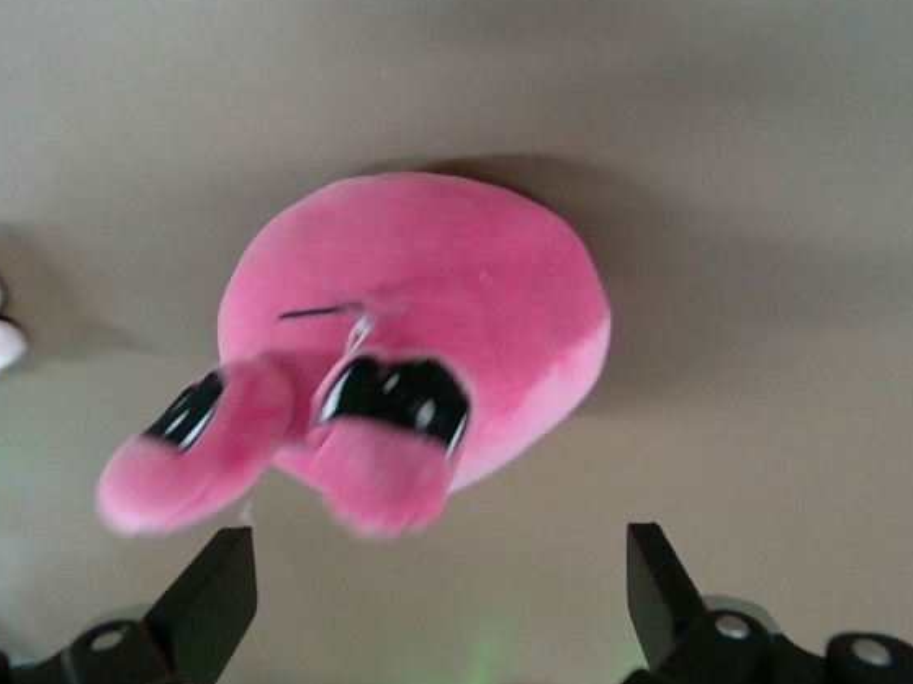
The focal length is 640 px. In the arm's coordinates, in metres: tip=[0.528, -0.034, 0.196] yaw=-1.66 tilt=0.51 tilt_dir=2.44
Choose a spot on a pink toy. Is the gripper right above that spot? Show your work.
Pink toy: at (463, 301)
Going straight down, the gripper lands at: (574, 236)
Offset right in the picture ≈ -0.024 m
Offset up in the picture ≈ 0.014 m, ignoring height (the point only appears below the landing spot because of the viewpoint)
Picture right, in the arm's axes = (cos(yaw), sin(yaw)) = (cos(-1.66), sin(-1.66)) = (-0.089, -0.996)
Picture up, in the arm's axes = (-sin(yaw), cos(yaw)) = (0.996, -0.089)
Move = offset right · picture right + offset up · picture up = -0.024 · (-0.089, -0.996) + 0.014 · (0.996, -0.089) = (0.016, 0.023) m
Target = tip + move = (0.528, -0.034) + (0.016, 0.023) = (0.544, -0.011) m
Length of the move = √(0.016² + 0.023²) = 0.028 m
Lined up (within 0.02 m)? 0.028 ≥ 0.02, so no
